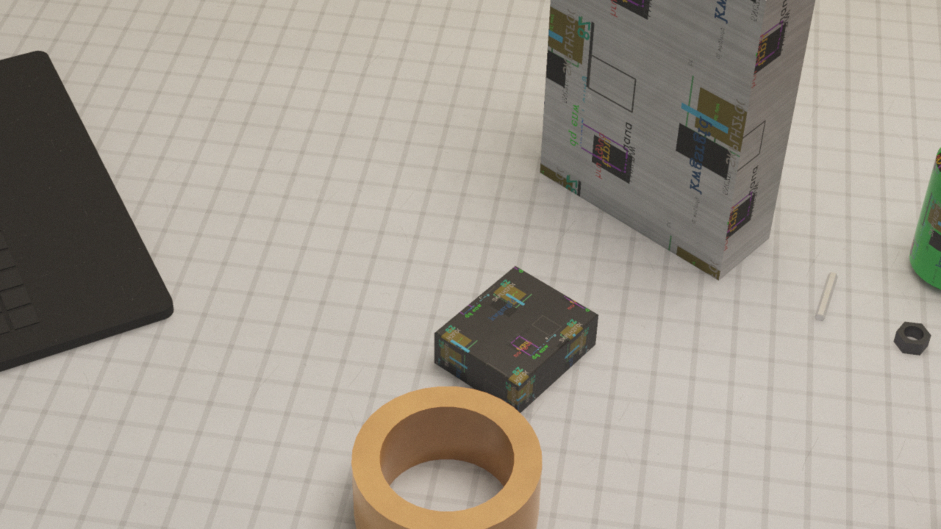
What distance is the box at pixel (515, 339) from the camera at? approximately 40.4 in
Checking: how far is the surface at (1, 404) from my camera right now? approximately 40.1 in
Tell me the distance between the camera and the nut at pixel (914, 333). approximately 42.1 in
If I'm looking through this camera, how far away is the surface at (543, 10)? approximately 52.2 in
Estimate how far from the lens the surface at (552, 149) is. approximately 45.6 in
